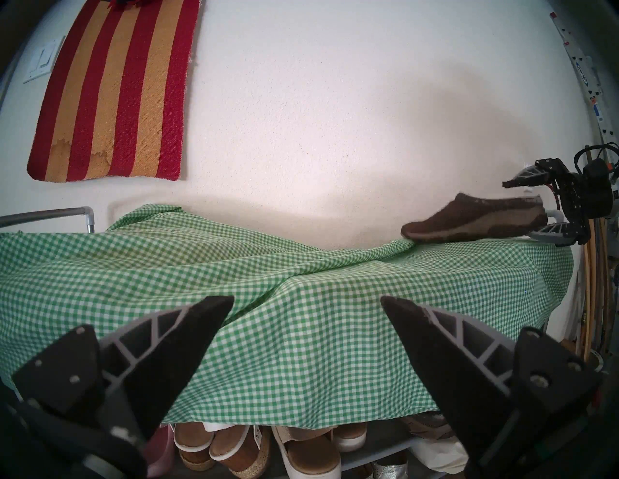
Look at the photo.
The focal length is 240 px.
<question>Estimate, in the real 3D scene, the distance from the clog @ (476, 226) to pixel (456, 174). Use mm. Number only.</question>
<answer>363</answer>
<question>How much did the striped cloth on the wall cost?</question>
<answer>Can't tell from the photo</answer>
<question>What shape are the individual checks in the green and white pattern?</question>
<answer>The checks are small squares.</answer>
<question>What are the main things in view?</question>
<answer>Shoes, checked cloth, striped cloth, robot grippers, wall</answer>
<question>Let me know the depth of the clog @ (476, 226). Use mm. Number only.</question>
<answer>362</answer>
